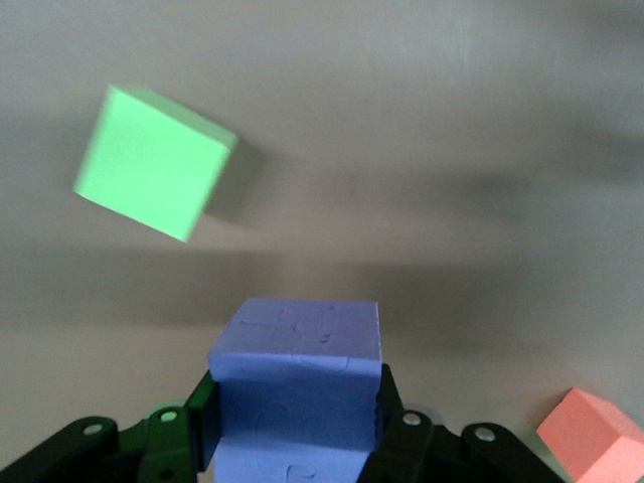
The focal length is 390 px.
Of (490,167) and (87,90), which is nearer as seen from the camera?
(87,90)

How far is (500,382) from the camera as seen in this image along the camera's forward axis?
0.37 meters

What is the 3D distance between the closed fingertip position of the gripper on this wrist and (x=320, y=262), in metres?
0.14

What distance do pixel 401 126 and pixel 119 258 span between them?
0.725ft

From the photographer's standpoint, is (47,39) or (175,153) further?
(47,39)

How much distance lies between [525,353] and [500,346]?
0.03 metres

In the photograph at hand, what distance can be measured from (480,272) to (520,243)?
0.04m

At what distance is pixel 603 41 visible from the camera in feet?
0.87

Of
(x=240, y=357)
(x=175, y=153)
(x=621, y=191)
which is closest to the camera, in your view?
(x=240, y=357)

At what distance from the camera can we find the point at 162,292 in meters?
0.29

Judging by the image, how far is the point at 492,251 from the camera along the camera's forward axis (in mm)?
315

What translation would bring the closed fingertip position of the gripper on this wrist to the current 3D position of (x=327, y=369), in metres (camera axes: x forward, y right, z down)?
(-0.032, 0.011, -0.020)

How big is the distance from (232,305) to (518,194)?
237 millimetres

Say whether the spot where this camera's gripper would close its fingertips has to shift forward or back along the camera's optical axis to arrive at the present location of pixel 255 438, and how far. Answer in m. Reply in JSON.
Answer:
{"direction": "back", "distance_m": 0.024}

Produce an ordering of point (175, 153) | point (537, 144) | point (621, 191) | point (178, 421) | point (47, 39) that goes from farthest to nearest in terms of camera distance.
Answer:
point (621, 191) → point (537, 144) → point (47, 39) → point (175, 153) → point (178, 421)

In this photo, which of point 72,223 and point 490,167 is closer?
point 72,223

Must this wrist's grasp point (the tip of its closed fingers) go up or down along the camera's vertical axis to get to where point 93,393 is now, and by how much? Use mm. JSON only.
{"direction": "down", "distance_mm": 59}

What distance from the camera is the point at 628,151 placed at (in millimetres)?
298

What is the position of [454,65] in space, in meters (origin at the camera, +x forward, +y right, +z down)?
(0.259, 0.086, -0.121)

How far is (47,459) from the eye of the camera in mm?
93

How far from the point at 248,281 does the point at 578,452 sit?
1.105 feet

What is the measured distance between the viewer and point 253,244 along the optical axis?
28.7 cm

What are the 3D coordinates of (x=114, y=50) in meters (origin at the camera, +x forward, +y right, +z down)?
(0.232, -0.126, -0.117)

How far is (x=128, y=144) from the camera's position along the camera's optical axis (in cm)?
19.5

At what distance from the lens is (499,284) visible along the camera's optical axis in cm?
32.7

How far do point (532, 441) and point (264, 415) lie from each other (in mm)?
384

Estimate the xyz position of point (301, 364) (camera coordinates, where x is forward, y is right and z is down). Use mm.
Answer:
(133, -8, 41)
